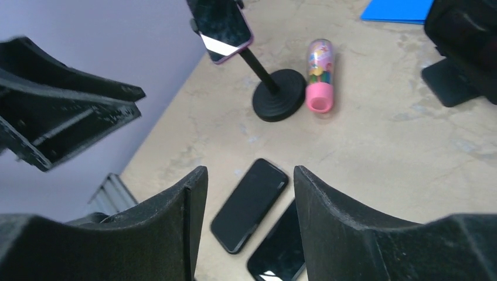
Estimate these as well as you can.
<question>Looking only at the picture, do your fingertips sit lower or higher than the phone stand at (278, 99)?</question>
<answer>lower</answer>
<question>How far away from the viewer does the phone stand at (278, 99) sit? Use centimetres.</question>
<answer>46.4 cm</answer>
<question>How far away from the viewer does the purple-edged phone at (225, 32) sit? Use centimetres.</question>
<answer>36.3 cm</answer>
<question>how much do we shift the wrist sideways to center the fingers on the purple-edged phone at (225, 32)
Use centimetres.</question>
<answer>left 3.8 cm</answer>
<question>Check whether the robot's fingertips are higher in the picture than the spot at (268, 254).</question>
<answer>yes</answer>
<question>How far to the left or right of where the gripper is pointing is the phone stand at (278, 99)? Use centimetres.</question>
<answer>right 4.8 cm</answer>
